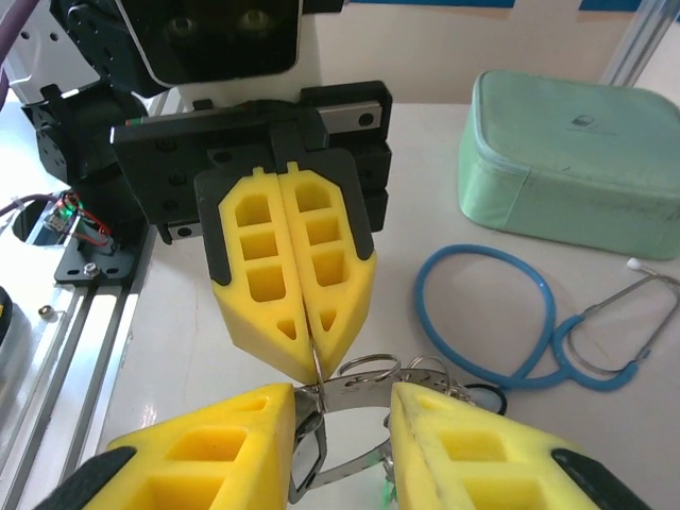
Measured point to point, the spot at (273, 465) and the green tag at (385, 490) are 0.250 m apart.
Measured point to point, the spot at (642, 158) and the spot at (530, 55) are 0.349 m apart.
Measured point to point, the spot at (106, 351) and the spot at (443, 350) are 0.282 m apart.
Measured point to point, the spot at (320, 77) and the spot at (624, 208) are 0.394 m apart.
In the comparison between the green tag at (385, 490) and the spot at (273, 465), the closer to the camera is the spot at (273, 465).
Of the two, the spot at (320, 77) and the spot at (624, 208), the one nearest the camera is the spot at (320, 77).
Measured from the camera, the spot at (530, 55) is 0.690 m away.
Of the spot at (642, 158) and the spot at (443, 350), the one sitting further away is the spot at (642, 158).
